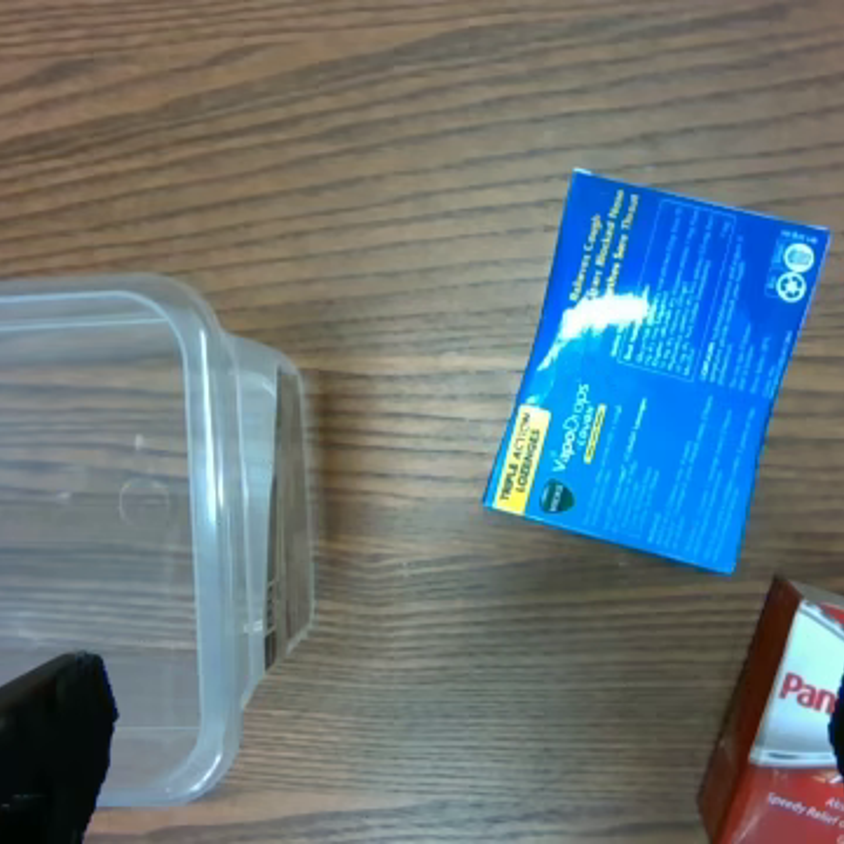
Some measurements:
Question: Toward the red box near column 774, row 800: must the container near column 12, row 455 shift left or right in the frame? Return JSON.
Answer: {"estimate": "right"}

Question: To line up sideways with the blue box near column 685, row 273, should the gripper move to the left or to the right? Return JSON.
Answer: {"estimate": "right"}

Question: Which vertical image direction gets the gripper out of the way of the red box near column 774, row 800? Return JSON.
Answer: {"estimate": "up"}

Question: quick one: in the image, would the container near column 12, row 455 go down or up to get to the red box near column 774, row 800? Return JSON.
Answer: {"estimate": "down"}

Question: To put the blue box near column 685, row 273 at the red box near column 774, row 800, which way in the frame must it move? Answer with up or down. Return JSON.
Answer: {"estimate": "down"}

